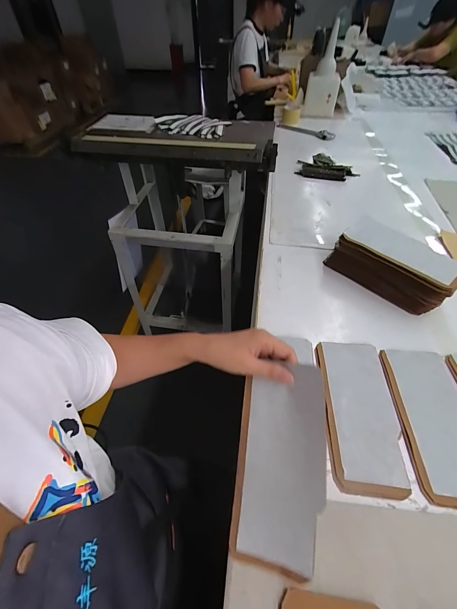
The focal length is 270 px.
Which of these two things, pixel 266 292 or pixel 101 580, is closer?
pixel 101 580

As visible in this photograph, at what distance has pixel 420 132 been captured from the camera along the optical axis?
1284mm

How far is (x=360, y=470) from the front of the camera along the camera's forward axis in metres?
0.36

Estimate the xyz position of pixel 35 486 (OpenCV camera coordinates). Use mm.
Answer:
(-139, 131, 197)

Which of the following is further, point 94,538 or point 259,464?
point 259,464

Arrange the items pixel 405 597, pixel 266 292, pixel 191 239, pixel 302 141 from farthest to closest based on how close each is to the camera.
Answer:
pixel 302 141 → pixel 191 239 → pixel 266 292 → pixel 405 597

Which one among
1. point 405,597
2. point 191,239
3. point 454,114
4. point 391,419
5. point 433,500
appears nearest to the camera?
point 405,597

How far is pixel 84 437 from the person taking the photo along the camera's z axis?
285 mm

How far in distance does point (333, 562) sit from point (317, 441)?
0.13 metres

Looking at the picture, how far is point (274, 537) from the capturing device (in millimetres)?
298

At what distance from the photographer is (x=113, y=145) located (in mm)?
821

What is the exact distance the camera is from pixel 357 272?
1.961 feet

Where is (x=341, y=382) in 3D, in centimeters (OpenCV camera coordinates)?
(18.4, 12.7, 44.3)

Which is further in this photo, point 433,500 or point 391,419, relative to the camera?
point 391,419

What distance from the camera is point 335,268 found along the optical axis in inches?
24.77

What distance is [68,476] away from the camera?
0.716ft

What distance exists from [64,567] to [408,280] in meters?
0.62

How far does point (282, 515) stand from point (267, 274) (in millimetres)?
431

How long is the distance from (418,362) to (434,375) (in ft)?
0.09

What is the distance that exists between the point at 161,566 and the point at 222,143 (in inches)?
37.77

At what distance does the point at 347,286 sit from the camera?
601 mm

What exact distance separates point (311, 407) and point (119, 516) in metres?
0.23

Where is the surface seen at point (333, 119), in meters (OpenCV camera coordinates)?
(0.539, -0.952, 1.405)
